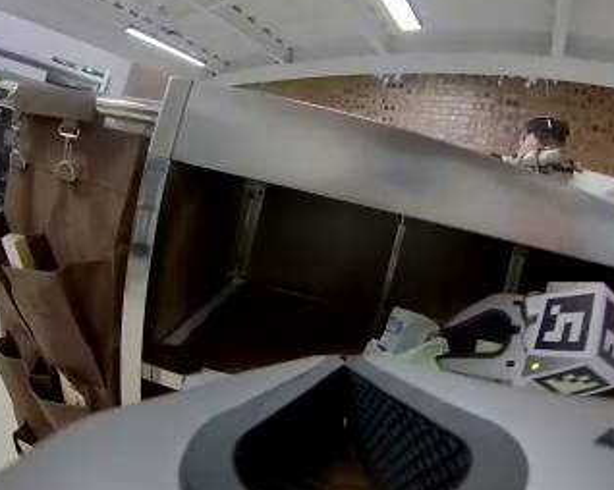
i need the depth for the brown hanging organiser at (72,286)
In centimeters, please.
26.7

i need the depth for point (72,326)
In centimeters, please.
27.4

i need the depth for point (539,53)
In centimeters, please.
169.6

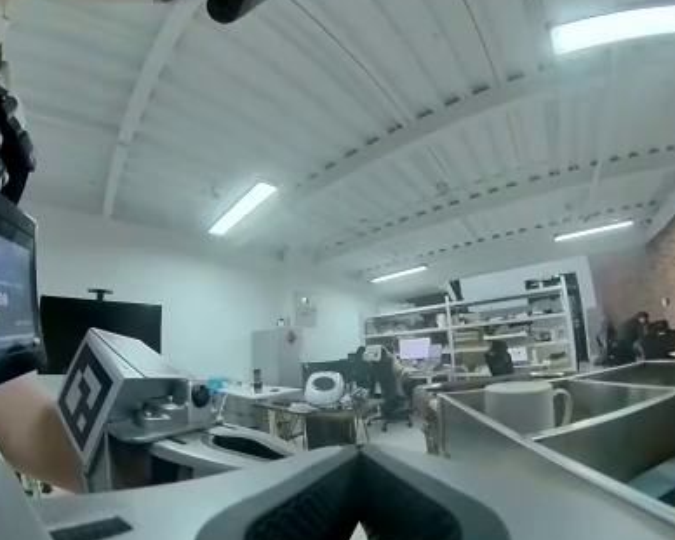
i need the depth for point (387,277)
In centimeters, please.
423.4

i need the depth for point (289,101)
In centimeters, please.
170.1

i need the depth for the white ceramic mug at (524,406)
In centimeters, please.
19.7

